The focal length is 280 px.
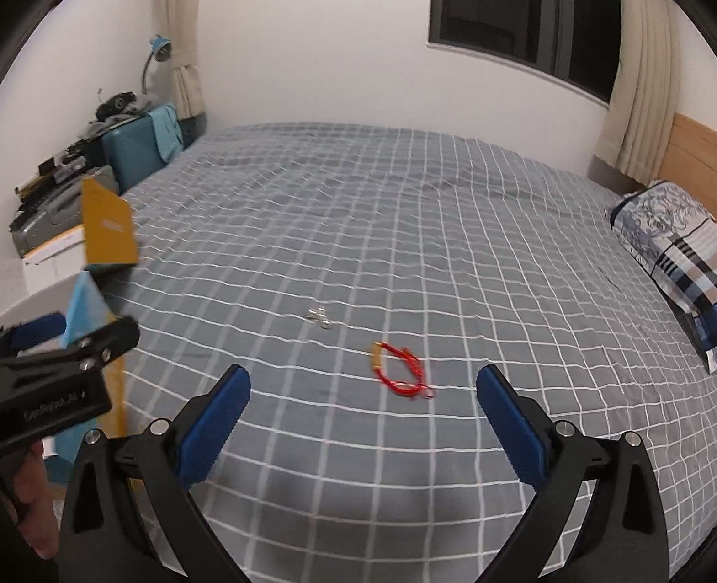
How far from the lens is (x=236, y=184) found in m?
0.690

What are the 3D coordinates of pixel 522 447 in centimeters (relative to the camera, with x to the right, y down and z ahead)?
(5.1, 4.9, 6.8)

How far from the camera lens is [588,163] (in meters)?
0.808

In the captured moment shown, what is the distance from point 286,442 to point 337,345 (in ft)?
0.410

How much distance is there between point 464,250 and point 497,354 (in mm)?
244

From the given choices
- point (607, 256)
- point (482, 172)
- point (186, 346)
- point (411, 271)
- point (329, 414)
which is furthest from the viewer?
point (482, 172)

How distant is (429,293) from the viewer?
38.9cm

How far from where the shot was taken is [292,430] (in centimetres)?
23.8

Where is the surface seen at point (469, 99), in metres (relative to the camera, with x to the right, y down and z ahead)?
(0.403, -0.707, 0.804)

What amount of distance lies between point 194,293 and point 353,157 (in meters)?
0.641

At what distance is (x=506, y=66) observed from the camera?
2.209 feet

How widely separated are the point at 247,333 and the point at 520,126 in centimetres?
113.2

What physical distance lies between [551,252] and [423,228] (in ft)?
0.987

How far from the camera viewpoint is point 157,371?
10.27 inches

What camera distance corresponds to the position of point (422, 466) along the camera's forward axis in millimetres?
217

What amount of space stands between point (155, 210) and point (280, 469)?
0.705 m

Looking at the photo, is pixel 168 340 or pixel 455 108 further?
pixel 455 108

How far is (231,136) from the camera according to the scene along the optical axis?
927 millimetres

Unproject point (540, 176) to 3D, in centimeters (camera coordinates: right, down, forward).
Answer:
(63.1, -40.2, 77.5)

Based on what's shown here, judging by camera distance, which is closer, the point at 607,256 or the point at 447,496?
the point at 447,496

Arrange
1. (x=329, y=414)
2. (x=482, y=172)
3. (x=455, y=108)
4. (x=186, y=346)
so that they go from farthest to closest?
(x=455, y=108) → (x=482, y=172) → (x=186, y=346) → (x=329, y=414)

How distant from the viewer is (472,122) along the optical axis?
2.820 ft

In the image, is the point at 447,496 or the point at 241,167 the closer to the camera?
the point at 447,496
